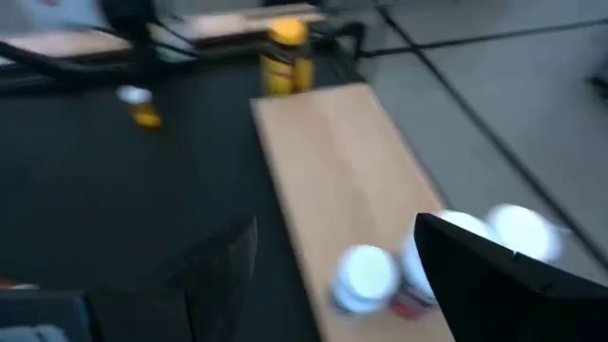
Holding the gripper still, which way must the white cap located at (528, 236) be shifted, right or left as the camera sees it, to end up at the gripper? left
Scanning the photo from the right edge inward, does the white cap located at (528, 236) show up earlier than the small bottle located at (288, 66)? yes
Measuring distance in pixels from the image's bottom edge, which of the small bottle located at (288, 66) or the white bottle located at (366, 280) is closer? the white bottle
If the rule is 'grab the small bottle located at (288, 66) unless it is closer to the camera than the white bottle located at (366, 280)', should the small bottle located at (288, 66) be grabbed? yes
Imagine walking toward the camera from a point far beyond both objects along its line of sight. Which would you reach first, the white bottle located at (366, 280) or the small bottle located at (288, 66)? the small bottle
